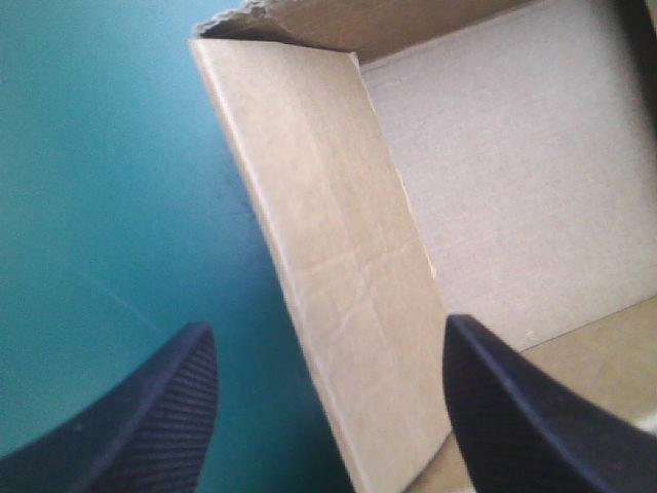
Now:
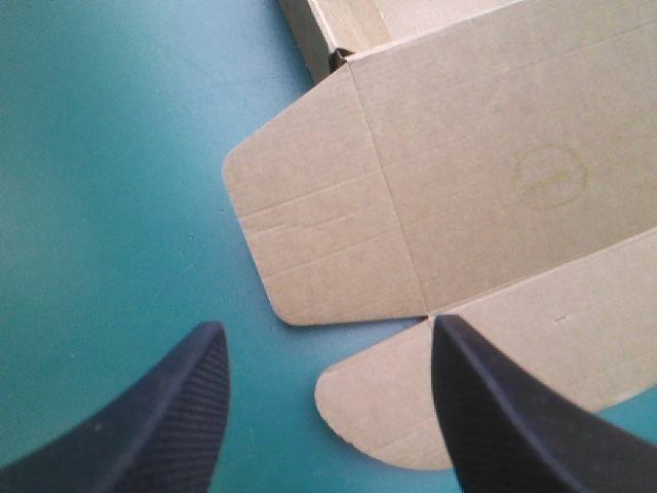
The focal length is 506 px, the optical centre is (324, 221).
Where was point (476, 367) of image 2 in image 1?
on the gripper
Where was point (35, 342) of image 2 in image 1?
out of view
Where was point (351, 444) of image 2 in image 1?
out of view
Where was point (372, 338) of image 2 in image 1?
out of view
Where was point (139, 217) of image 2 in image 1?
out of view
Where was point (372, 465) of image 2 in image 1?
out of view
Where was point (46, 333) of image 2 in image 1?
out of view
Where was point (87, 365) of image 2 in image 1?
out of view
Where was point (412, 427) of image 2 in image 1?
out of view
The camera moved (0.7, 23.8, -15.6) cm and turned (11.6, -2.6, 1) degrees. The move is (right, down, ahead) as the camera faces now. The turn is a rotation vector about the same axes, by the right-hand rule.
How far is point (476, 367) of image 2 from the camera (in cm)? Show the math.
In image 1: it moves with the camera, so can't triangulate
Estimated depth ≈ 9.1 cm
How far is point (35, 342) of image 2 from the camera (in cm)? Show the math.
In image 1: out of view, so can't triangulate
Estimated depth ≈ 35.4 cm
